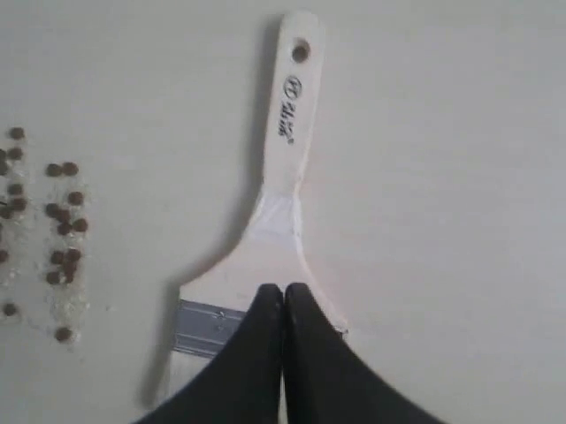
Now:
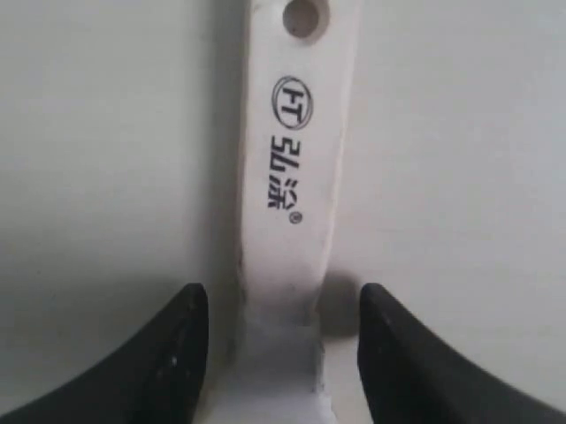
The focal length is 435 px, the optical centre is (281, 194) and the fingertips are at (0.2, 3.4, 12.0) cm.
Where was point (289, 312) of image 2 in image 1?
[283, 190]
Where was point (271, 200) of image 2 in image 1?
[280, 132]
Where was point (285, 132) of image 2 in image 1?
[288, 100]
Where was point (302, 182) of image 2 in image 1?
[295, 124]
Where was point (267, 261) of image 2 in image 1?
[275, 161]
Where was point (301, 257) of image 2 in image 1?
[291, 161]
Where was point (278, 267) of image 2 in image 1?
[279, 164]
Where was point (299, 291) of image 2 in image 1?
[288, 179]
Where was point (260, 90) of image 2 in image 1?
[278, 81]
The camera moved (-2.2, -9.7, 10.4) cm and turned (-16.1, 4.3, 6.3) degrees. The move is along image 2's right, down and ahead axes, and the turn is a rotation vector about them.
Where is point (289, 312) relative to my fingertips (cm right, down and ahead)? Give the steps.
In image 1: (283, 190)
Lens distortion: small
Corrected for the turn = (283, 190) rotated by (16.1, -4.3, -6.3) degrees = (242, 66)
Parallax in y = 66 - 312 = -246 px
Pixels from centre = 66 - 194 = -128 px
Depth = (focal length × move down - pixels from centre × move ahead) / parallax = (435 × (-9.7) - (-128) × 10.4) / (-246) = (-4219.5 - (-1331.2)) / (-246) = -2888.3 / (-246) = 11.7 cm
Right of the camera = (x - centre x) × depth / focal length = (289 - 281) × 11.7 / 435 = 0.2 cm
Down from the camera = (y - centre y) × depth / focal length = (312 - 194) × 11.7 / 435 = 3.2 cm
From the fingertips = (right, down, depth) - fingertips = (0.2, 3.2, 11.7) - (0.2, 3.4, 12.0) = (0.0, -0.2, -0.3) cm
Would closing now pinch that exact spot? yes
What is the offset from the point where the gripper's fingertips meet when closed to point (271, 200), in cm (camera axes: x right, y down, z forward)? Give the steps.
In image 1: (280, 132)
Lens distortion: small
Corrected for the turn = (280, 132) rotated by (16.1, -4.3, -6.3) degrees = (231, 1)
Parallax in y = 1 - 200 = -199 px
Pixels from centre = 1 - 194 = -193 px
Depth = (focal length × move down - pixels from centre × move ahead) / parallax = (435 × (-9.7) - (-193) × 10.4) / (-199) = (-4219.5 - (-2007.2)) / (-199) = -2212.3 / (-199) = 11.1 cm
Right of the camera = (x - centre x) × depth / focal length = (271 - 281) × 11.1 / 435 = -0.3 cm
Down from the camera = (y - centre y) × depth / focal length = (200 - 194) × 11.1 / 435 = 0.2 cm
From the fingertips = (right, down, depth) - fingertips = (-0.3, 0.2, 11.1) - (0.2, 3.4, 12.0) = (-0.5, -3.2, -0.9) cm
Would closing now pinch that exact spot? no
